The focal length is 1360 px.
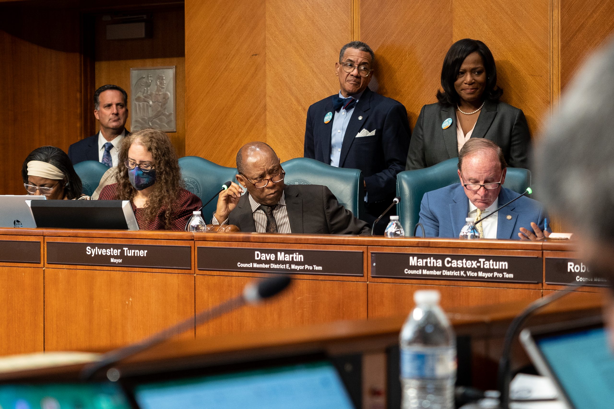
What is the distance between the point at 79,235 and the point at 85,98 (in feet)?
23.5

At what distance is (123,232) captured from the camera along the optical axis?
5270 mm

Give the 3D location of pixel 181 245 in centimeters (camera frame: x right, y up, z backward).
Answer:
(-47, -15, -514)

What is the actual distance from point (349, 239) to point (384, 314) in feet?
0.99

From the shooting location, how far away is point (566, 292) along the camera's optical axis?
76.3 inches

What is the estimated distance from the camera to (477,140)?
6.33 metres

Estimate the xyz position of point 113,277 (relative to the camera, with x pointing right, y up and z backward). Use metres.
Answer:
(-0.75, -0.28, -5.24)

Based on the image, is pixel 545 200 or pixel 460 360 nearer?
pixel 545 200

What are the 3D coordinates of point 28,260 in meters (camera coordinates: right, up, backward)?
(-1.12, -0.23, -5.44)

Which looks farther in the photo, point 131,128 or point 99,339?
point 131,128

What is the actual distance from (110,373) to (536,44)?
7.57 meters

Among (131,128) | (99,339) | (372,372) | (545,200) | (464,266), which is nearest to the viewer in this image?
(545,200)

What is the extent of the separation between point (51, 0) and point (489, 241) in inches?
310

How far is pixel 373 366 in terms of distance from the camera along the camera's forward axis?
2.04 m

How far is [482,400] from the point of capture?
188cm

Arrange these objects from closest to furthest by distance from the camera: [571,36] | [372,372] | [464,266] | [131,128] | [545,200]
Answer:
[545,200], [372,372], [464,266], [571,36], [131,128]

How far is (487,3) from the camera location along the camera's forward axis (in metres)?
8.98

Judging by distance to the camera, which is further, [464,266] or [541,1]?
[541,1]

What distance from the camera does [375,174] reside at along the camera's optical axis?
26.2 ft

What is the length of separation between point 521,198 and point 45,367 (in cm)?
479

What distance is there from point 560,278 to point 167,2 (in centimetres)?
791

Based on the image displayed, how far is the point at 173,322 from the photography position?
5031 millimetres

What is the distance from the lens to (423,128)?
8180mm
